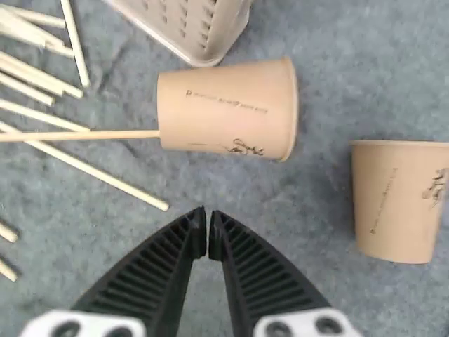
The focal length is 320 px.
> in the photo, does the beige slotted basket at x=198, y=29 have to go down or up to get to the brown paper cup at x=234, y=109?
Down
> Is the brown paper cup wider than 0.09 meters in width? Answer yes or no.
No
